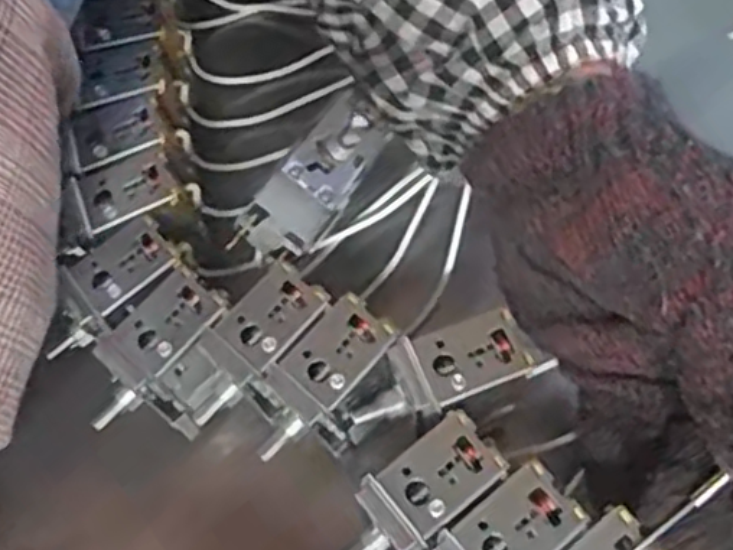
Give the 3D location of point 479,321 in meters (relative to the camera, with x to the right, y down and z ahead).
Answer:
(0.033, 0.014, 0.250)

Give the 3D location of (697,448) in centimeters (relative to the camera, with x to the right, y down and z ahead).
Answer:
(8.8, 4.6, 22.7)

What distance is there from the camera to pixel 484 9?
25.4 cm

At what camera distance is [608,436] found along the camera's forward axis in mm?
255

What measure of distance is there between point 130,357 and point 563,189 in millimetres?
135

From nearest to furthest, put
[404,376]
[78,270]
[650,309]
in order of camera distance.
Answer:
[650,309] < [404,376] < [78,270]

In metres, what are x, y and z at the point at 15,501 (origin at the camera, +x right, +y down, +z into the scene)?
(-0.123, 0.079, 0.294)

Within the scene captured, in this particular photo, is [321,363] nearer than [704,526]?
No

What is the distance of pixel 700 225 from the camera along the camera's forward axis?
0.21 metres

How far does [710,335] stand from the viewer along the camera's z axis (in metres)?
0.21

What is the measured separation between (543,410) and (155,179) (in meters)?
0.16

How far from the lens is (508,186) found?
0.25 m

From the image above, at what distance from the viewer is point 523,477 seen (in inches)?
9.08

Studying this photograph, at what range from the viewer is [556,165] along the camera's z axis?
0.781ft

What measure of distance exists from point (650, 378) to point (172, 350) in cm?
14.0

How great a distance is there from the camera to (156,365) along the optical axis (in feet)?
0.83

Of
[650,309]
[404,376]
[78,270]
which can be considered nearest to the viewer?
[650,309]

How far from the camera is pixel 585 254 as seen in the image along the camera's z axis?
22.8 cm

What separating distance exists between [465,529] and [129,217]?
0.14 m

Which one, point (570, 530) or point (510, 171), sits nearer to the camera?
point (570, 530)

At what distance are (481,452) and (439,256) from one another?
0.10m

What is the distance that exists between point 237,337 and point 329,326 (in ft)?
0.09
